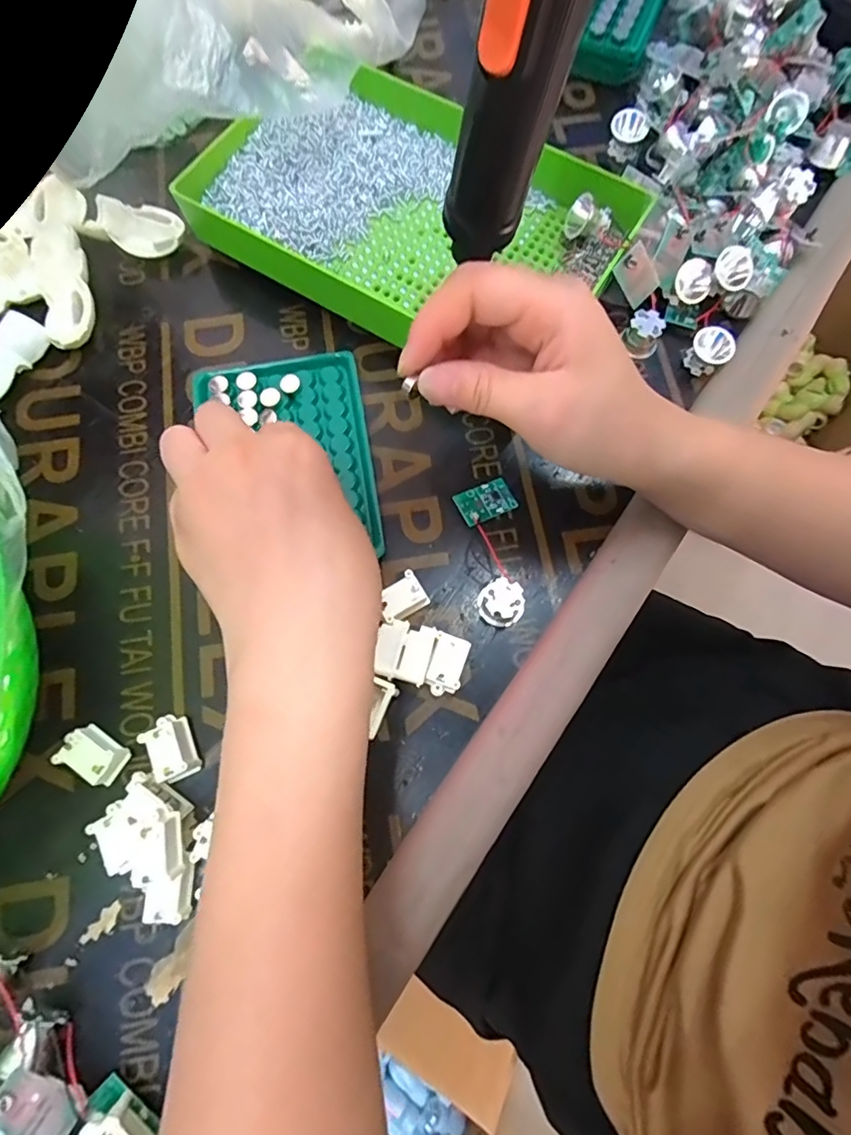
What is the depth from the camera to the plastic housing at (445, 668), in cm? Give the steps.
Edges: (454, 636), (438, 696)
Actual span across the line of sight: about 3.1 cm
Span in the image = sqrt((454 - 438)^2 + (696 - 636)^2) = 62 px
Focal length: about 530 px
Distance from the camera = focal length * actual span / span in the image = 530 * 3.1 / 62 = 26.5 cm
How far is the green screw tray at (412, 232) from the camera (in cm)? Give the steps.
Edges: (231, 124), (599, 293)
Actual span across the line of sight: about 24.5 cm
Span in the image = sqrt((599 - 231)^2 + (293 - 124)^2) = 405 px
Distance from the camera = focal length * actual span / span in the image = 530 * 24.5 / 405 = 32.1 cm
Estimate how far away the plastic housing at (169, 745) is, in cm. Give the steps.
Edges: (158, 718), (186, 778)
Actual span across the line of sight: about 3.1 cm
Span in the image = sqrt((186 - 158)^2 + (778 - 718)^2) = 66 px
Distance from the camera = focal length * actual span / span in the image = 530 * 3.1 / 66 = 24.9 cm
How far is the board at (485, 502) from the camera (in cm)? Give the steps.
Edges: (459, 513), (511, 492)
Actual span across the line of sight: about 3.1 cm
Span in the image = sqrt((511 - 459)^2 + (513 - 492)^2) = 56 px
Distance from the camera = focal length * actual span / span in the image = 530 * 3.1 / 56 = 29.3 cm
